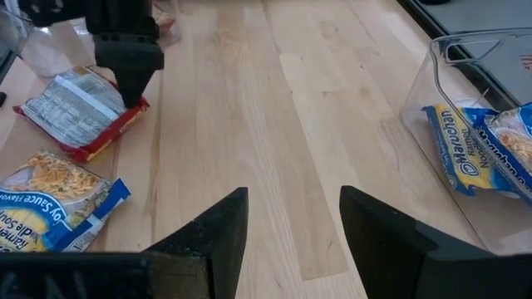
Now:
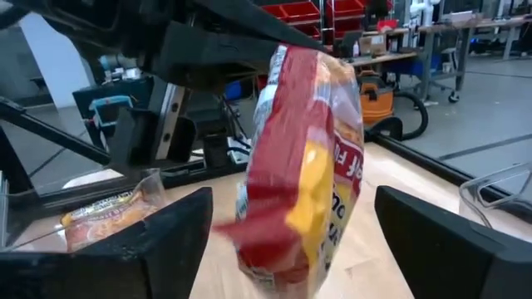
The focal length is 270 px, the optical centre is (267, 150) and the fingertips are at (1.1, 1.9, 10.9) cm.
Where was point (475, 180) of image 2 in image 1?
[449, 37]
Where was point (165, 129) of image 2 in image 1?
out of view
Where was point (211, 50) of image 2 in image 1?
out of view
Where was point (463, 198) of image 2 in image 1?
[431, 50]
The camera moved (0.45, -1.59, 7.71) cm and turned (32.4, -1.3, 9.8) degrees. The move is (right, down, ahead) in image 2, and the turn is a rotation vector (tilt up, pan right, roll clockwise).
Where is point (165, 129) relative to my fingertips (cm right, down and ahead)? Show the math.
In image 1: out of view, so can't triangulate
Depth ~ 16.7 cm
Right of the camera = (x - centre x) * depth / focal length = (165 - 267) * 16.7 / 270 = -6.3 cm
Down from the camera = (y - centre y) * depth / focal length = (129 - 150) * 16.7 / 270 = -1.3 cm
Offset = (right, down, depth) - fingertips = (-6.3, -1.3, 16.7) - (1.1, 1.9, 10.9) = (-7.4, -3.2, 5.8) cm
Would closing now pinch that exact spot? no
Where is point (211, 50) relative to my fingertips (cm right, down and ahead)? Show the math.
In image 1: out of view, so can't triangulate
Depth ~ 13.7 cm
Right of the camera = (x - centre x) * depth / focal length = (211 - 267) * 13.7 / 270 = -2.8 cm
Down from the camera = (y - centre y) * depth / focal length = (50 - 150) * 13.7 / 270 = -5.1 cm
Offset = (right, down, depth) - fingertips = (-2.8, -5.1, 13.7) - (1.1, 1.9, 10.9) = (-3.9, -7.0, 2.8) cm
Would closing now pinch that exact spot? no
